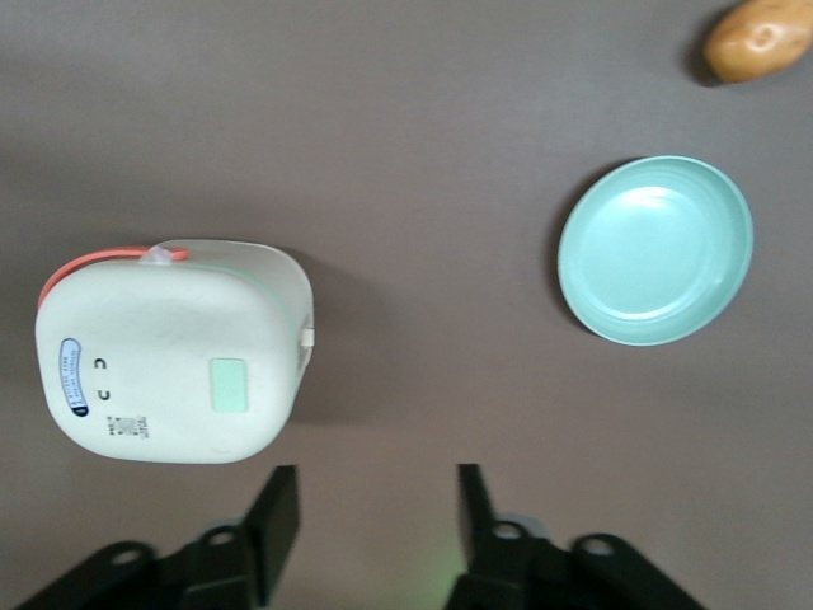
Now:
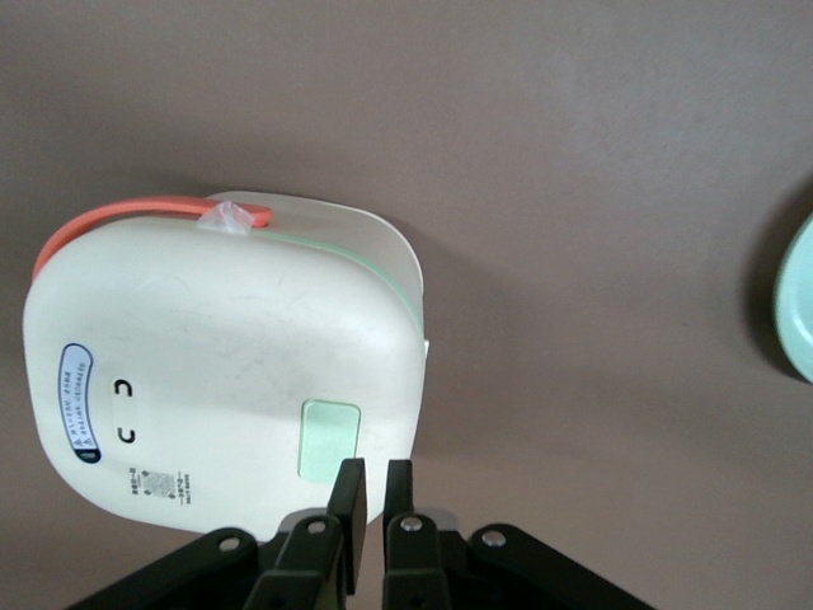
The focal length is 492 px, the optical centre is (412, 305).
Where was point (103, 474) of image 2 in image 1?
[90, 423]
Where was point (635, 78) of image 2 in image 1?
[438, 138]
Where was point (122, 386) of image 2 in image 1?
[99, 363]
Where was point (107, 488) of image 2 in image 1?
[93, 433]
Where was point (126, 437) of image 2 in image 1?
[104, 396]
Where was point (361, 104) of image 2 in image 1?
[256, 173]
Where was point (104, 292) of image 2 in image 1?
[85, 305]
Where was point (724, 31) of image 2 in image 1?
[489, 104]
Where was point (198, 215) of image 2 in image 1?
[140, 256]
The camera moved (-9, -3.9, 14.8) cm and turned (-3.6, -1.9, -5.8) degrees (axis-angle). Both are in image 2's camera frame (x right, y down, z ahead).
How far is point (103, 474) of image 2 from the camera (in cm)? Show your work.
Match in image 1: (90, 423)
Lens distortion: small
With the camera's turn undone = (90, 423) rotated by (3.6, 1.9, 5.8) degrees = (108, 358)
Shift in y = 358 - 474 = -116 px
Pixels from centre = 358 - 305 = 53 px
Depth = (focal length * move down - pixels from centre * move ahead) / shift = (492 * (-3.9) - 53 * 14.8) / (-116) = (-1918.8 - 784.4) / (-116) = -2703.2 / (-116) = 23.3 cm
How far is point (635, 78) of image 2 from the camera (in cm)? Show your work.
Match in image 1: (438, 138)
Lens distortion: small
With the camera's turn undone = (438, 138) rotated by (3.6, 1.9, 5.8) degrees = (474, 107)
Shift in x = 474 - 635 = -161 px
Pixels from centre = 474 - 412 = 62 px
Depth = (focal length * move right - pixels from centre * move ahead) / shift = (492 * (-9) - 62 * 14.8) / (-161) = (-4428 - 917.6) / (-161) = -5345.6 / (-161) = 33.2 cm
